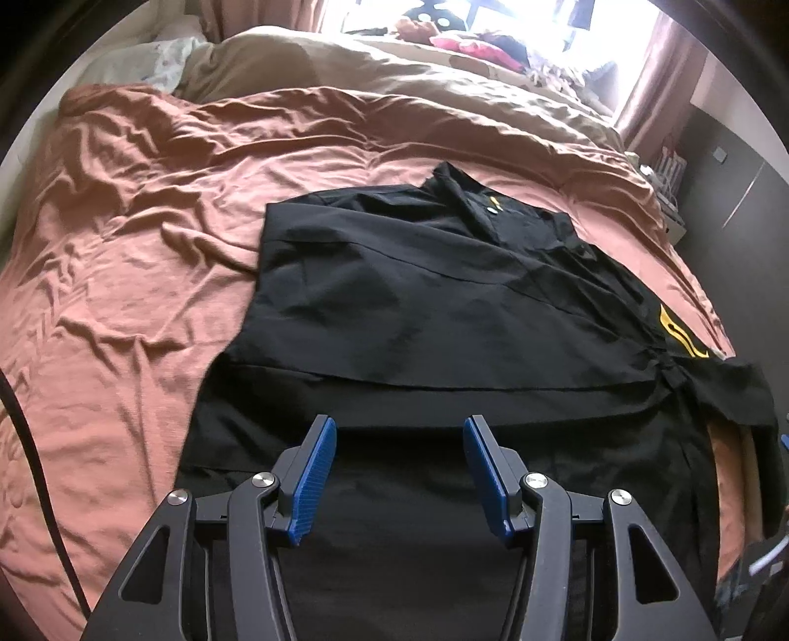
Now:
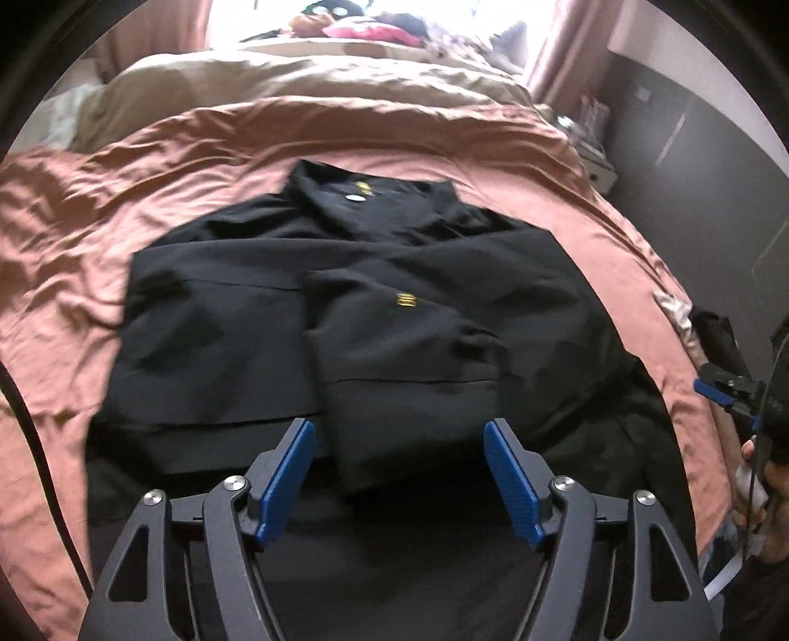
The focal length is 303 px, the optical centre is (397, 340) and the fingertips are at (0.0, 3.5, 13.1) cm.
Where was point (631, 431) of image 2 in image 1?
[689, 457]
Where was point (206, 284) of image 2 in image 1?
[371, 252]
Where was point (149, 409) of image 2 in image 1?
[304, 358]
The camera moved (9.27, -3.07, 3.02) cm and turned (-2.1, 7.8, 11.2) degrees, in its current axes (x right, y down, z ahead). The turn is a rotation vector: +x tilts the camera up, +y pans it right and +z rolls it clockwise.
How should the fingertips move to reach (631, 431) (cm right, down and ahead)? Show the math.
Match in image 1: (689, 457)
Lens distortion: noticeable, but triangulation still works here
Without the rotation = (689, 457) rotated by (2.1, -7.8, -11.2) degrees = (630, 384)
Parallax in y = 384 - 431 = -47 px
Pixels from centre = 384 - 340 = 44 px
Depth = (focal length * move down - pixels from centre * move ahead) / parallax = (303 * (-3.07) - 44 * 3.02) / (-47) = (-930.21 - 132.88) / (-47) = -1063.09 / (-47) = 22.6 cm
Right of the camera: about 23.5 cm
Down from the camera: about 9.1 cm
From the fingertips = (right, down, depth) - fingertips = (23.5, 9.1, 22.6) - (0.0, 3.5, 13.1) = (23.5, 5.6, 9.5) cm
If I closed now, would that point be between the fingertips? no
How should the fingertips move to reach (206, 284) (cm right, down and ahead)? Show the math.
Match in image 1: (371, 252)
Lens distortion: too large to triangulate
Depth by eye: about 22.4 cm
Right of the camera: about -16.6 cm
Down from the camera: about -4.8 cm
From the fingertips = (right, down, depth) - fingertips = (-16.6, -4.8, 22.4) - (0.0, 3.5, 13.1) = (-16.6, -8.3, 9.3) cm
If I closed now, would that point be between the fingertips? no
